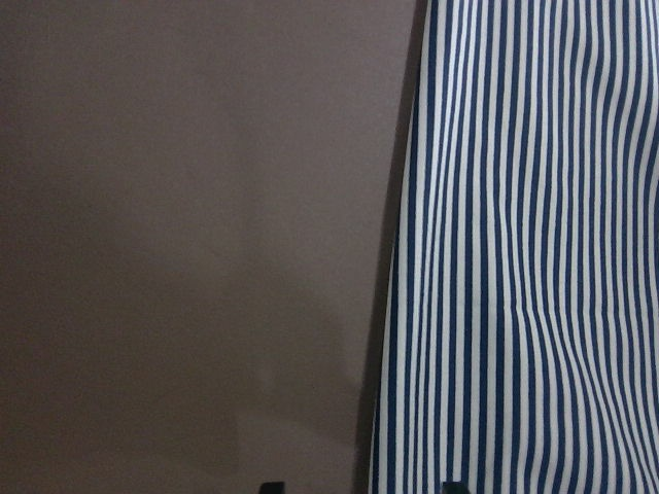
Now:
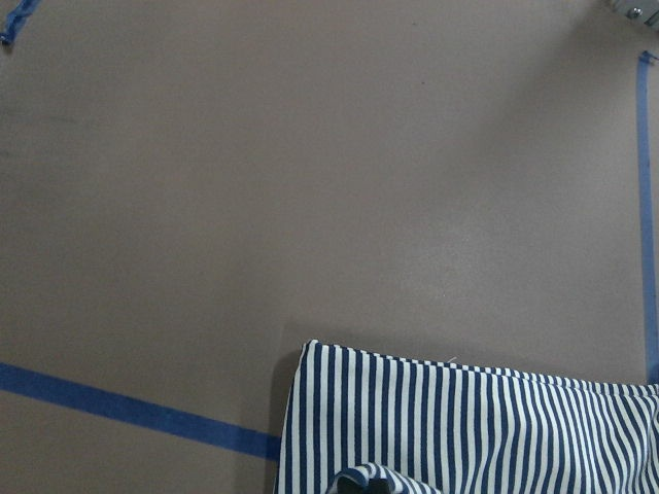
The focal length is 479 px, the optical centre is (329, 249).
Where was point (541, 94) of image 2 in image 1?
out of view
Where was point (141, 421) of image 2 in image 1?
out of view
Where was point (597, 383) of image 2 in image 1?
out of view
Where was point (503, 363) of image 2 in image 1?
out of view
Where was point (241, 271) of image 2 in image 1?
out of view
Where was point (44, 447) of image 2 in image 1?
out of view
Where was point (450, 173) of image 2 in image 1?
out of view
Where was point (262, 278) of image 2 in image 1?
out of view
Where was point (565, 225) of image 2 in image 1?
out of view
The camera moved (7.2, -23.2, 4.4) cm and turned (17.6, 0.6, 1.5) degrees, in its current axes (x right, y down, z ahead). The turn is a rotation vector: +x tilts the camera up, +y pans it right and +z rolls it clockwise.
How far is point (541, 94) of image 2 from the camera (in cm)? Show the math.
Same point in image 1: out of view, so can't triangulate
Estimated depth ≈ 33.7 cm
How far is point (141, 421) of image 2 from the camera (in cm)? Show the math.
Same point in image 1: out of view, so can't triangulate
Estimated depth ≈ 20.4 cm
